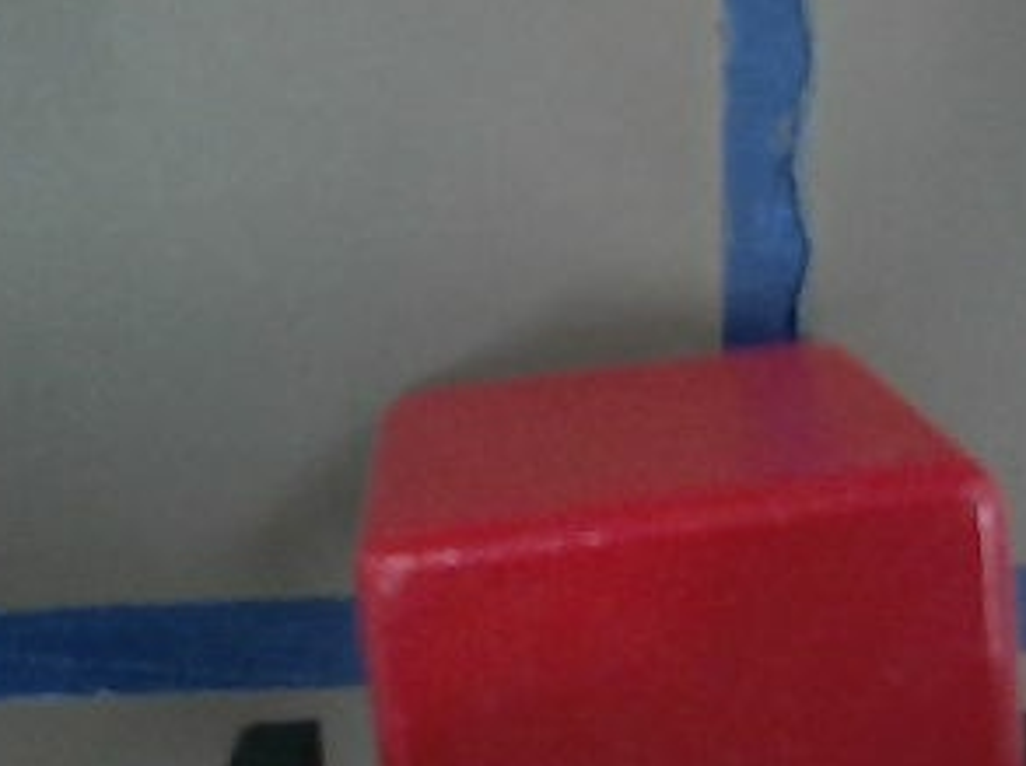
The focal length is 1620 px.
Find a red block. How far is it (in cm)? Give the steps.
Position in the image: (695, 610)
Edge pixels: (378, 735), (1014, 689)
Apparent size = √((1014 − 378)² + (735 − 689)²) = 638 px
Real size ≈ 4.9 cm
Depth = focal length × real size / apparent size = 1620 × 4.9 / 638 = 12.4 cm
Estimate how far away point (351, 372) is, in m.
0.168
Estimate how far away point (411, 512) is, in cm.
12.8
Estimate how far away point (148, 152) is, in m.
0.164
